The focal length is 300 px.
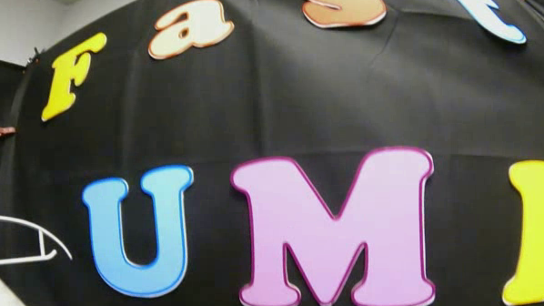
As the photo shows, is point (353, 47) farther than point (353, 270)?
Yes

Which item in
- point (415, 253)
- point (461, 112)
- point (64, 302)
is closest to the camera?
point (415, 253)

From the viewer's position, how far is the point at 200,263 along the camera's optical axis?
1.521 feet

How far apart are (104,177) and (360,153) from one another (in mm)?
529

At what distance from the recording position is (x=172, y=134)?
1.826 ft

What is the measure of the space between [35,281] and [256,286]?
0.70 metres

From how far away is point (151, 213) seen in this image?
516mm

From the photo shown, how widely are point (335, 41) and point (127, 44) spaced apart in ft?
1.75

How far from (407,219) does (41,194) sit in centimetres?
88.1

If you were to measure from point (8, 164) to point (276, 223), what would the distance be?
923mm

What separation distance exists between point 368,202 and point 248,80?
33.2 centimetres

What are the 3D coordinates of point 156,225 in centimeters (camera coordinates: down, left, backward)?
(15.0, 22.0, -50.7)

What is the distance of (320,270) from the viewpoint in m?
0.41

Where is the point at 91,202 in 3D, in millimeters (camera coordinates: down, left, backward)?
(107, 411, -564)

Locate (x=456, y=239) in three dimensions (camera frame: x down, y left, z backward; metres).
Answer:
(0.126, -0.293, -0.369)

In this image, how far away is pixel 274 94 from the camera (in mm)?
527

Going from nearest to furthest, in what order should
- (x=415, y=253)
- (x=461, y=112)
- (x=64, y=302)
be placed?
(x=415, y=253), (x=461, y=112), (x=64, y=302)

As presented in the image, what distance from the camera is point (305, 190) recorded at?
0.45m

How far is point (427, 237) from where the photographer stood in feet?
1.25

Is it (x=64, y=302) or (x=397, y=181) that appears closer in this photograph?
(x=397, y=181)

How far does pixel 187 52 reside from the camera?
0.62 m

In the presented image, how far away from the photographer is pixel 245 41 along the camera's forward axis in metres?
0.59
